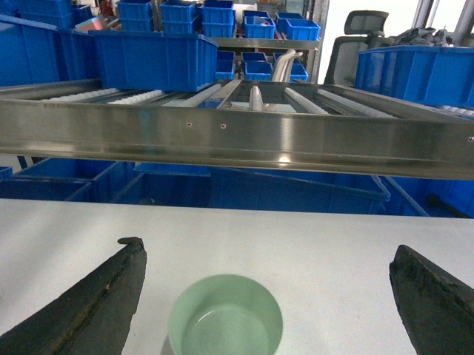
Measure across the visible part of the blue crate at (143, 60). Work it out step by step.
True size ≈ 40.6 cm
Opposite edges: (97, 58), (215, 64)
Apparent size = √((215 - 97)² + (64 - 58)²) = 118 px
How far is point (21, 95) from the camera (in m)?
0.684
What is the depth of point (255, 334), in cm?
34.2
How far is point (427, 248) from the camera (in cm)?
49.0
